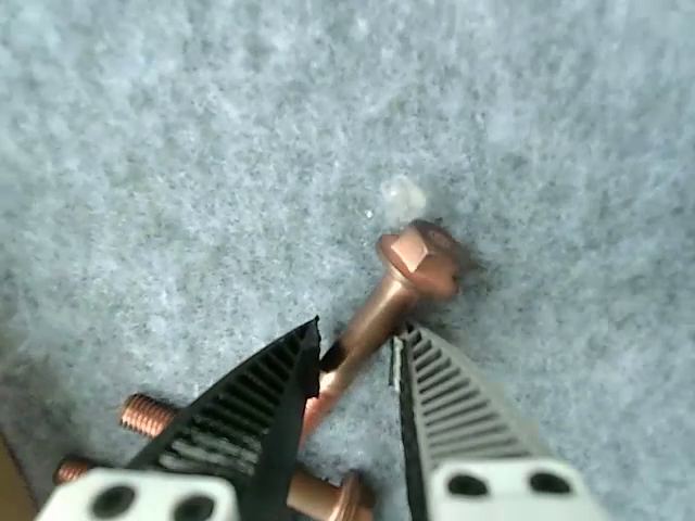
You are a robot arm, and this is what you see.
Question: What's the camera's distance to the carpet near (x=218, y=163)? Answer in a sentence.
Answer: The carpet near (x=218, y=163) lies at roughly 11.0 cm from the camera.

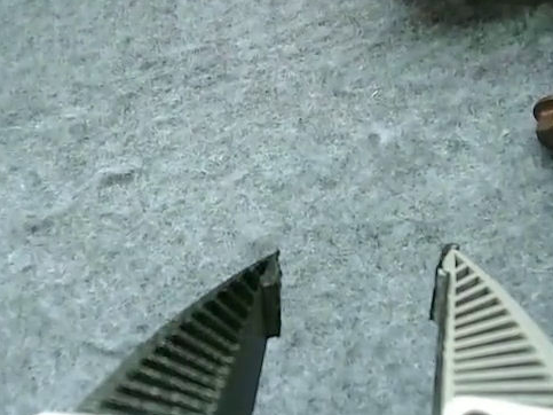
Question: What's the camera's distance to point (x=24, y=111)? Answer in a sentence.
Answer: Point (x=24, y=111) lies at roughly 20.7 cm from the camera.

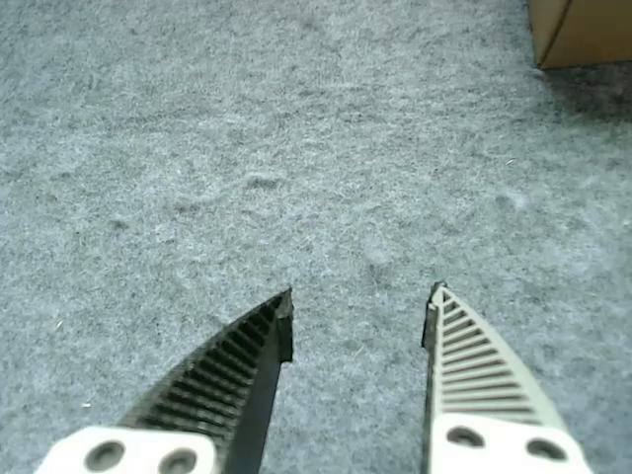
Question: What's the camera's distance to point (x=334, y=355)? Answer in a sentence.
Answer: Point (x=334, y=355) lies at roughly 15.8 cm from the camera.

